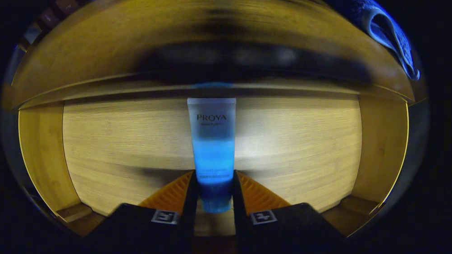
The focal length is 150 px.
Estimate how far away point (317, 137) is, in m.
0.154
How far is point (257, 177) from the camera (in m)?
0.150
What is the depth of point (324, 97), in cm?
15.9
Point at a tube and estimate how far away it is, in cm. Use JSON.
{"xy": [213, 147], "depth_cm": 10.8}
